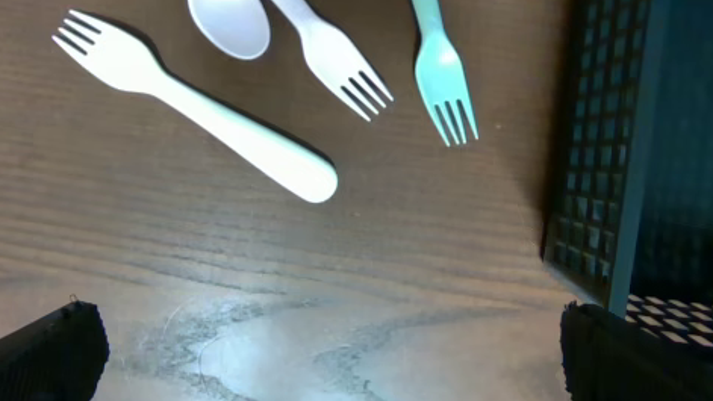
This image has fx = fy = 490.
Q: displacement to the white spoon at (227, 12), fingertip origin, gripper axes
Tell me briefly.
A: Go 4.9 centimeters to the left, 2.8 centimeters up and 18.4 centimeters forward.
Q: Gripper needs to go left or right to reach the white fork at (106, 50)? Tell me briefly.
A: Left, judging by the image.
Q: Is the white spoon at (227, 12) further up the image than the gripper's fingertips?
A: Yes.
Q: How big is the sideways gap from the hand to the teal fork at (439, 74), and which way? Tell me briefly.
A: Roughly 6.0 centimeters to the right.
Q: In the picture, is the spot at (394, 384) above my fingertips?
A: No.
